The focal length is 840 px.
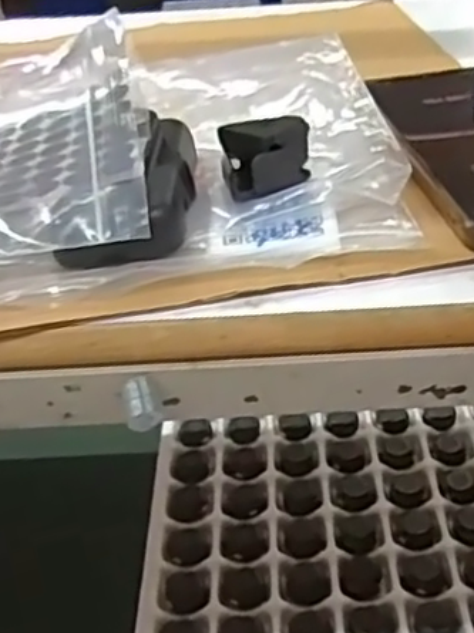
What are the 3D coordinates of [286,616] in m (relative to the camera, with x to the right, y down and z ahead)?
(0.037, 0.215, 0.595)

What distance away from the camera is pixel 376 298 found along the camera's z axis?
304 mm

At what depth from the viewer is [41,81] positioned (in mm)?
446

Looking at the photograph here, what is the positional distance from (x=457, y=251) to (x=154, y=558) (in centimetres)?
41.5

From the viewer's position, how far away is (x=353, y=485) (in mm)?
685

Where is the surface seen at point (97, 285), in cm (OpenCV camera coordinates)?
(-5.0, -1.1, 31.1)

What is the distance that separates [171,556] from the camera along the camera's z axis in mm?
644

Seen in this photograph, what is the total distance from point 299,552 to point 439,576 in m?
0.106

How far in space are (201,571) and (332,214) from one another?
37.6 cm

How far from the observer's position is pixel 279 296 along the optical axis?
30.9cm

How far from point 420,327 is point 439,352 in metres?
0.016

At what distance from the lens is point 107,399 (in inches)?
12.64

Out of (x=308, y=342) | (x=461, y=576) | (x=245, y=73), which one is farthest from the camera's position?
(x=461, y=576)

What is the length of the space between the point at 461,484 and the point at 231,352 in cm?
43.2

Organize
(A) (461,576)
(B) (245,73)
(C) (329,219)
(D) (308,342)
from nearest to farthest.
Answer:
(D) (308,342) → (C) (329,219) → (B) (245,73) → (A) (461,576)

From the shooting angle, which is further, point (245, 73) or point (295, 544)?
point (295, 544)

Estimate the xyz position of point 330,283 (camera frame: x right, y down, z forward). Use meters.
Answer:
(0.036, -0.012, 0.312)

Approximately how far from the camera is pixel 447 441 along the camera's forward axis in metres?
0.716

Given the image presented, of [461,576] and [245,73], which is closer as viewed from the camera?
[245,73]

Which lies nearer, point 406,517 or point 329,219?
point 329,219

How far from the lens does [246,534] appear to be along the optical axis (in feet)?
2.151

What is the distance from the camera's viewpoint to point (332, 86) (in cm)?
42.2

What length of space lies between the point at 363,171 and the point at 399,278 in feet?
0.216
